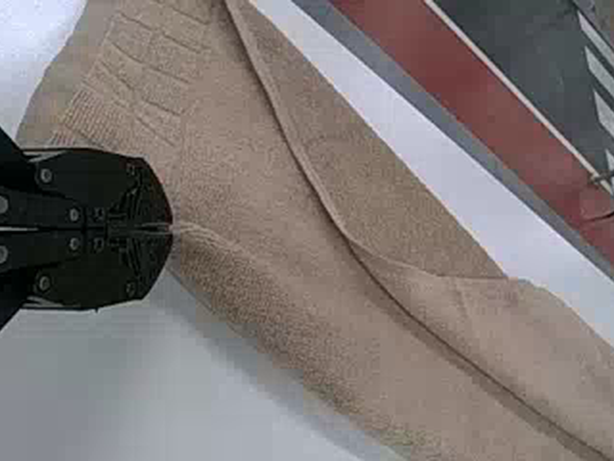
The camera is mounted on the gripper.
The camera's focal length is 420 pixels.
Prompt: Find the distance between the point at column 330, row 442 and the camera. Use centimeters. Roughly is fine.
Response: approx. 23 centimeters

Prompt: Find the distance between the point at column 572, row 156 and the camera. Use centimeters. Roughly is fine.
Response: approx. 304 centimeters

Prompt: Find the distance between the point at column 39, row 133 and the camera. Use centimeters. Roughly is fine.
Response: approx. 21 centimeters

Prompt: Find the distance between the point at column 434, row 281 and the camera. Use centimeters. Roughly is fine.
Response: approx. 33 centimeters

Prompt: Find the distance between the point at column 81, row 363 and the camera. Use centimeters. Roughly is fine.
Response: approx. 18 centimeters

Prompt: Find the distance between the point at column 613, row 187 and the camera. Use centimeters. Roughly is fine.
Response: approx. 329 centimeters

